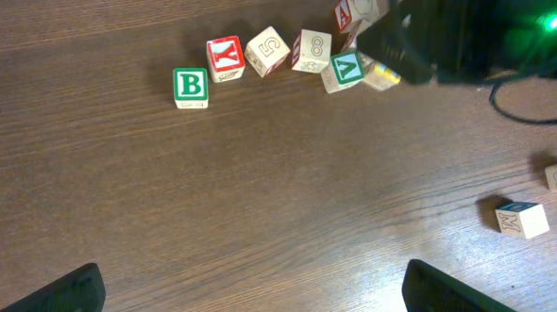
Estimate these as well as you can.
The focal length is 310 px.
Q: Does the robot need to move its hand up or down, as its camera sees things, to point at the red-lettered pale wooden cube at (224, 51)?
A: up
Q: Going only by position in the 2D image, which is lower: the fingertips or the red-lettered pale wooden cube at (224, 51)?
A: the fingertips
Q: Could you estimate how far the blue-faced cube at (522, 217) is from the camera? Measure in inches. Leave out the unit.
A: 12.7
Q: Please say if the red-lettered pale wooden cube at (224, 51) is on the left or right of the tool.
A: left
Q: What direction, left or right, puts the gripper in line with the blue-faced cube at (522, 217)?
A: right
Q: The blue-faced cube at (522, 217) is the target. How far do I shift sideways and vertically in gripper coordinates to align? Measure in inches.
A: right: 11.2 and down: 4.5
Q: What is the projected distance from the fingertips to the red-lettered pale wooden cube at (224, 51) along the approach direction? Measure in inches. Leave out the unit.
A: 9.0
